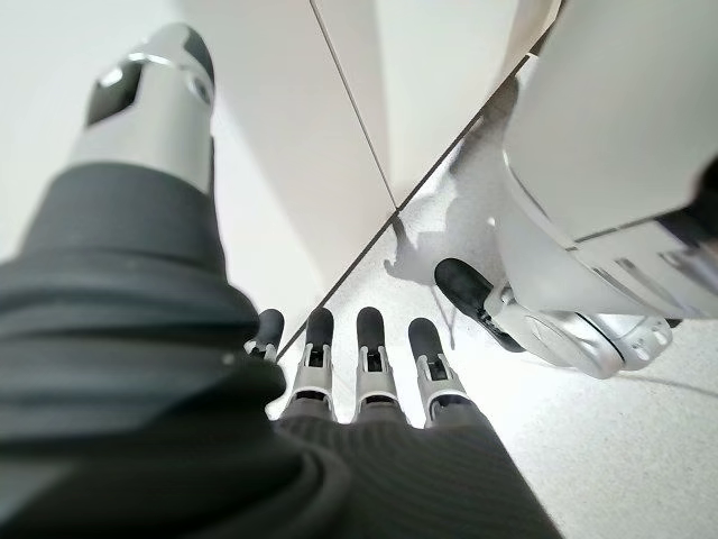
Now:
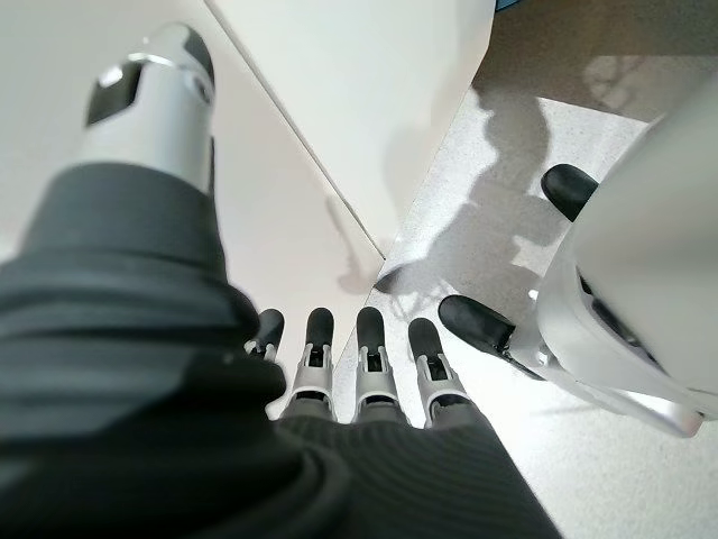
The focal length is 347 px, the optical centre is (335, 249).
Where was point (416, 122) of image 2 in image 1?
[451, 76]
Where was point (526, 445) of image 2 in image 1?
[483, 403]
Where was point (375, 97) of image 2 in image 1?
[407, 32]
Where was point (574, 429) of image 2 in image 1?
[531, 400]
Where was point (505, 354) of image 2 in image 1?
[484, 319]
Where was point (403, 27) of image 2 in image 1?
out of view
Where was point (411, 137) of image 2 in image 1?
[442, 89]
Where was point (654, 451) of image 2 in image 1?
[601, 437]
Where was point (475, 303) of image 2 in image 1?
[470, 270]
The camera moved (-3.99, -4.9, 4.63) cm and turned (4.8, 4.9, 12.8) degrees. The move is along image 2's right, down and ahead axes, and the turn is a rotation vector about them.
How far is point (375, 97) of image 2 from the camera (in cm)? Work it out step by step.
Match in image 1: (407, 32)
Lens distortion: small
Corrected for the turn = (407, 32) rotated by (-4.8, -4.9, -12.8) degrees = (330, 65)
Parallax in x = 330 - 375 = -45 px
Pixels from centre = 330 - 335 = -5 px
Depth = (focal length * move right - pixels from centre * move ahead) / parallax = (347 * (-3.99) - (-5) * 4.63) / (-45) = (-1384.53 - (-23.15)) / (-45) = -1361.38 / (-45) = 30.3 cm
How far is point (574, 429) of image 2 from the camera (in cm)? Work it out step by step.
Match in image 1: (531, 400)
Lens distortion: too large to triangulate
Depth by eye: about 53.5 cm
